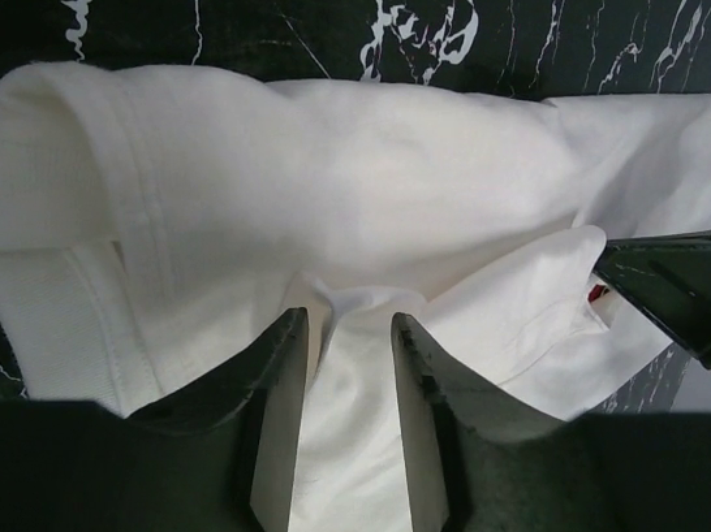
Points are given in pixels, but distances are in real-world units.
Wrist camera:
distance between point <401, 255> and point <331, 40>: 8.0 cm
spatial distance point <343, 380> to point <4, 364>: 9.8 cm
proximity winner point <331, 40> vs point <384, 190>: point <331, 40>
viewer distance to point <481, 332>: 21.7 cm
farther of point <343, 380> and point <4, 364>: point <343, 380>
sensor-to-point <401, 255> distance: 19.0 cm
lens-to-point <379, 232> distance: 17.7 cm
